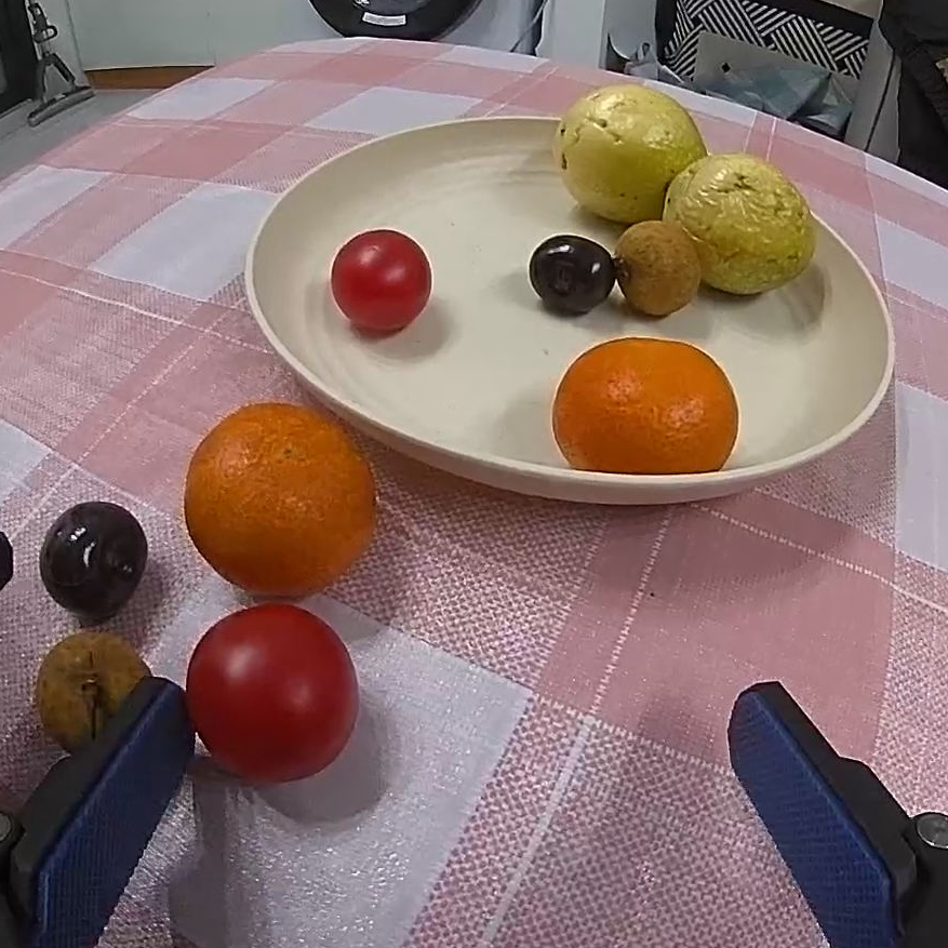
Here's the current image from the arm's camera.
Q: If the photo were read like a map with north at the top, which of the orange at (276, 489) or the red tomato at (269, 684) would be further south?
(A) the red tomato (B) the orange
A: (A) the red tomato
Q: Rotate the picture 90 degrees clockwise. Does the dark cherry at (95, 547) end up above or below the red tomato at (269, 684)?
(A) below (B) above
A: (B) above
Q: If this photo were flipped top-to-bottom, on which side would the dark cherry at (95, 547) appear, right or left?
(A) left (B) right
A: (A) left
